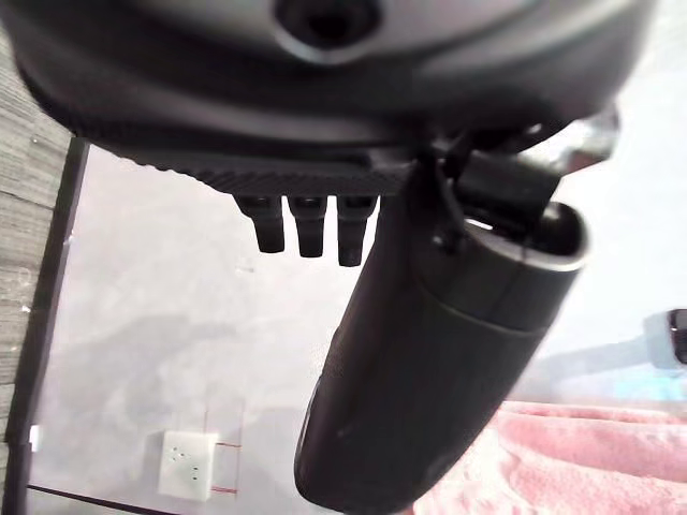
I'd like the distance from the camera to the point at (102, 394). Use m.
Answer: About 0.562 meters from the camera.
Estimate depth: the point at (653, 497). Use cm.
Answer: Depth: 26.9 centimeters.
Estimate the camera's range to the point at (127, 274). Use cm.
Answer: Around 59.4 centimeters.
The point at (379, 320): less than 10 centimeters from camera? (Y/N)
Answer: Y
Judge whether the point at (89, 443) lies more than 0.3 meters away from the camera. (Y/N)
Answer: Y
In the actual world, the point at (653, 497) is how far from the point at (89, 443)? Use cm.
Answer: Looks like 77.0 centimeters.
